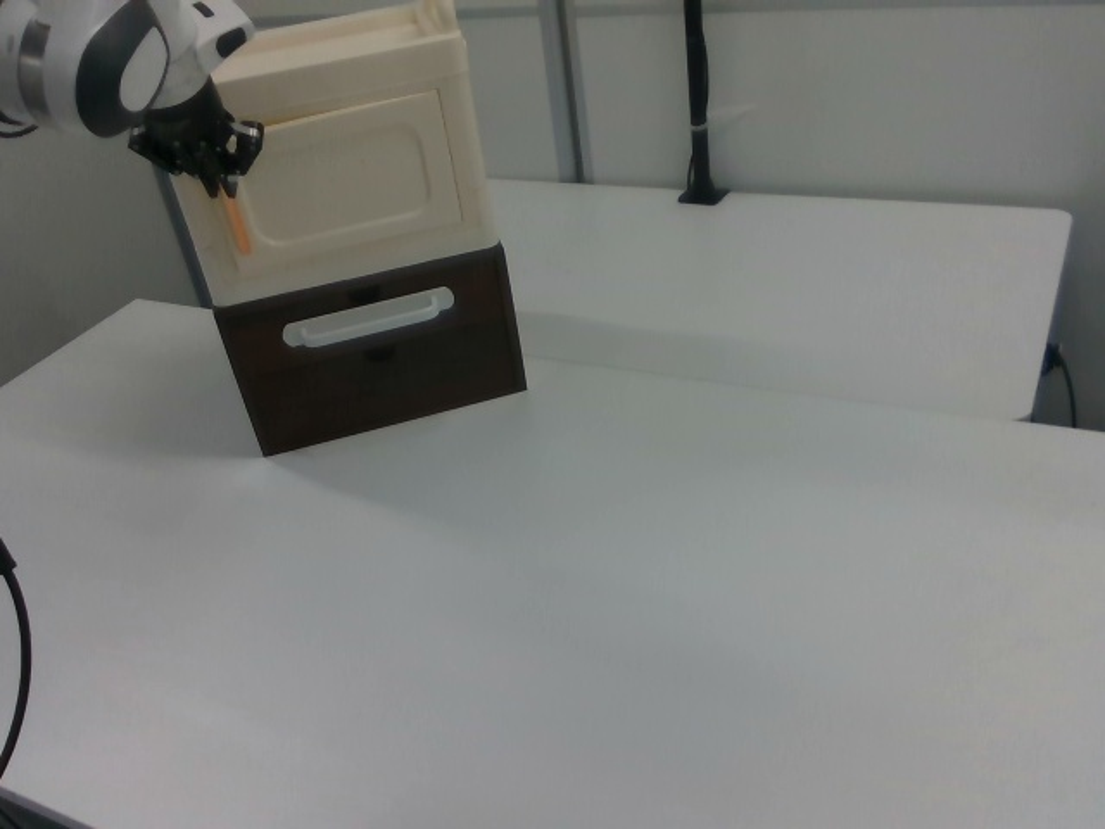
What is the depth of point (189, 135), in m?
0.979
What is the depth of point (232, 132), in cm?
101.7
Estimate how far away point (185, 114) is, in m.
0.956
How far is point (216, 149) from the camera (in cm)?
103.7
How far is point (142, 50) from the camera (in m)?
0.809
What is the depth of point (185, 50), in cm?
89.8
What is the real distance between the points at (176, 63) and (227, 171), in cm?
18.1
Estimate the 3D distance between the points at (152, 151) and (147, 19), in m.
0.242
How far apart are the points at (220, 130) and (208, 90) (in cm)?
5.3
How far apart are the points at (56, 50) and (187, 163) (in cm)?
27.2
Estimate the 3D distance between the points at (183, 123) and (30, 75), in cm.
18.9
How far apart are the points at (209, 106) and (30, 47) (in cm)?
20.7
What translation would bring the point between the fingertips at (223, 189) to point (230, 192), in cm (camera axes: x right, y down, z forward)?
1.2, 0.7, -1.4
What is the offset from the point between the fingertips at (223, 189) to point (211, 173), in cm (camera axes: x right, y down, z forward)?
-0.6, -1.2, -2.1
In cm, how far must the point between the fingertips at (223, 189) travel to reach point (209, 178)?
2.8
